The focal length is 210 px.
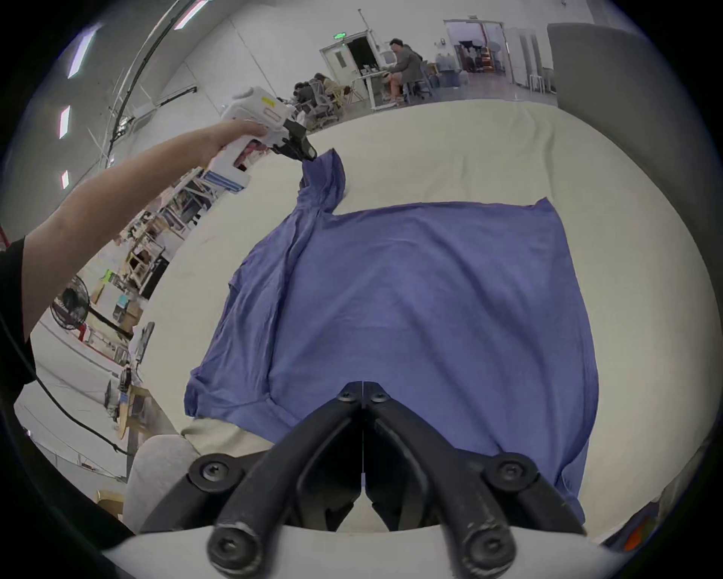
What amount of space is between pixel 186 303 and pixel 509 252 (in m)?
0.716

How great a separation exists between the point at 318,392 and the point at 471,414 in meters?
0.160

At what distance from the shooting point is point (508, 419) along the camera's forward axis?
0.140 m

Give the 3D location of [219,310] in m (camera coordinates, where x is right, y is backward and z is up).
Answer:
(-0.295, -0.380, -0.043)

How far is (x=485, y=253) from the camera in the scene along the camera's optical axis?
0.240 meters

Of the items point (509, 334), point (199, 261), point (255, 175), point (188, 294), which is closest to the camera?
point (509, 334)

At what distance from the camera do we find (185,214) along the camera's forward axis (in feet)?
6.345

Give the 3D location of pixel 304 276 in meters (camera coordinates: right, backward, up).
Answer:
(-0.091, -0.335, 0.022)

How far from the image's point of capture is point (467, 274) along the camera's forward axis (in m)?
0.235

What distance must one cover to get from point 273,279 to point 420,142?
0.519 meters

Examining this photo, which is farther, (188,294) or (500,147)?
(188,294)

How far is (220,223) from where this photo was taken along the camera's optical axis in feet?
2.324

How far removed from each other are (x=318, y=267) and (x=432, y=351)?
0.215 meters

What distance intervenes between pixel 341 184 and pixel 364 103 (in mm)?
5746

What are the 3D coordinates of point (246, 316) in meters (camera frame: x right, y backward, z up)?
(-0.195, -0.327, -0.046)

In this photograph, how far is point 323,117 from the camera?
3.525 metres

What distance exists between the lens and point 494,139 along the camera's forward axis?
1.297 feet

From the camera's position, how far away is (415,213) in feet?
1.069

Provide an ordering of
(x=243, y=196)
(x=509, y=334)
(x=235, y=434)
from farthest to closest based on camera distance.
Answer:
(x=243, y=196) > (x=235, y=434) > (x=509, y=334)

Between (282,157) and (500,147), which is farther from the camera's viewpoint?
(282,157)

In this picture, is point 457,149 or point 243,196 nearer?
point 457,149

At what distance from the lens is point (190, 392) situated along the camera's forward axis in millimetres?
259

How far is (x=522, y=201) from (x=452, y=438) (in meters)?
0.345
